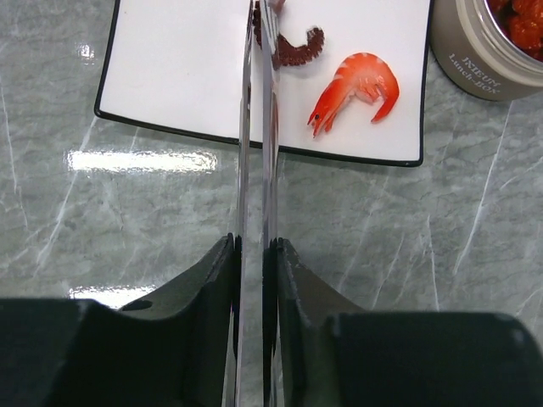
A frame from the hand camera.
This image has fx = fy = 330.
Input: Does point (163, 313) appear deeper in the image than point (466, 46)? Answer yes or no.
Output: No.
Input: Which one is closer up, point (355, 88) or point (505, 145)?
Output: Point (355, 88).
Input: Estimate depth: point (457, 287).
Output: 25.1 cm.
Input: Tell me how far into the scene point (415, 58) sits, measured from the camera.
Output: 23.5 cm.
Input: How far off is point (106, 36) from point (415, 58)?
Output: 21.6 cm.
Input: How far from the camera would you say point (106, 36) is?
Output: 22.6 cm.
